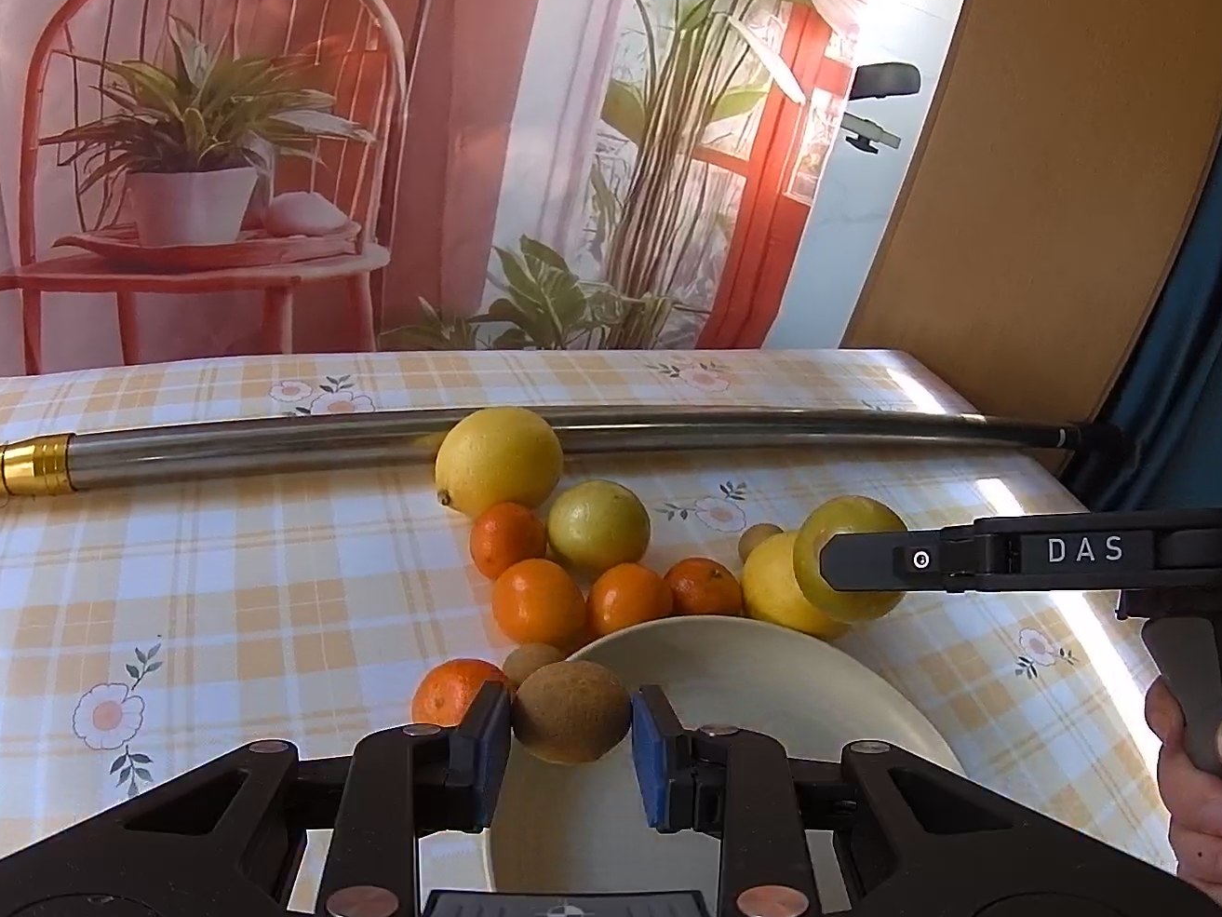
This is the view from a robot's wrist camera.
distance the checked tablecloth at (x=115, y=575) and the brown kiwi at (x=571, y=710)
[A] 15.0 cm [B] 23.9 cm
B
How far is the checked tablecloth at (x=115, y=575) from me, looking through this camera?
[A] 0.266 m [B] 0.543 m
A
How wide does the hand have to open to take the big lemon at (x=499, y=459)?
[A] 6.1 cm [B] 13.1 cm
A
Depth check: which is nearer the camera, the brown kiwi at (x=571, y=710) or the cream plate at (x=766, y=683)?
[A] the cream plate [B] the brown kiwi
B
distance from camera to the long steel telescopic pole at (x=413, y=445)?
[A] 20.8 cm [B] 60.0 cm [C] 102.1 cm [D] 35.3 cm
D
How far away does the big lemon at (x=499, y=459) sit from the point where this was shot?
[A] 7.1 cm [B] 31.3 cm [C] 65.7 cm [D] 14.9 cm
B
